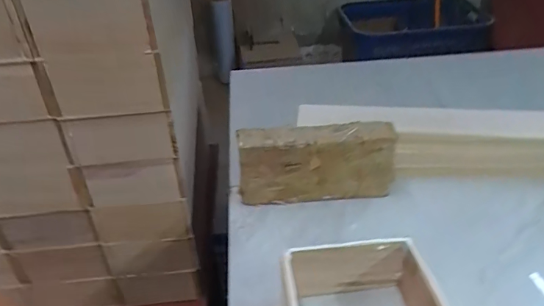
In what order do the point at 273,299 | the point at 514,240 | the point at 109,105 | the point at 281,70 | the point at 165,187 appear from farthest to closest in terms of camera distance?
1. the point at 281,70
2. the point at 109,105
3. the point at 165,187
4. the point at 514,240
5. the point at 273,299

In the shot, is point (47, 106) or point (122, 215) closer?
point (47, 106)

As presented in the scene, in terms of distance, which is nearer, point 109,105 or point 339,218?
point 339,218

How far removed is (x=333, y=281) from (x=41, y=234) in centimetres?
45.2

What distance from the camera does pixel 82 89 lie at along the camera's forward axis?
0.658 m

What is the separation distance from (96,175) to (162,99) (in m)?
0.160

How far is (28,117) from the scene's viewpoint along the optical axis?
0.540 m

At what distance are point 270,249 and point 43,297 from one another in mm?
436

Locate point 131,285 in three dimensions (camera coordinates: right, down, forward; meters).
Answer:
(-0.237, 0.223, 0.743)

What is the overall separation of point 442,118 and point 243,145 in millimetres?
294

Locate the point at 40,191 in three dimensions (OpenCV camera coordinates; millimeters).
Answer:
(-320, 53, 605)

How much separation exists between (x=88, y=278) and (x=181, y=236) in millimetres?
184

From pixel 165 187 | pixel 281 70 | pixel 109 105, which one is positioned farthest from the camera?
pixel 281 70

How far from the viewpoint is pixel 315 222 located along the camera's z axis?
1.950ft

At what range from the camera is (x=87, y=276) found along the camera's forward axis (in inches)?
28.32

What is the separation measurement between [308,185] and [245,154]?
10.3 cm

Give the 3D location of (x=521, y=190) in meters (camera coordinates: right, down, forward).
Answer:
(0.352, 0.052, 0.619)

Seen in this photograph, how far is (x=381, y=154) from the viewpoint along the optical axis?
0.578 meters

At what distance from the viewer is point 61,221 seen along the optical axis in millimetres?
643

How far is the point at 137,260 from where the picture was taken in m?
0.707

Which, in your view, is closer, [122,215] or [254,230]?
[254,230]

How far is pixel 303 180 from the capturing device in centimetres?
59.3

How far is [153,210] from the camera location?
648 millimetres
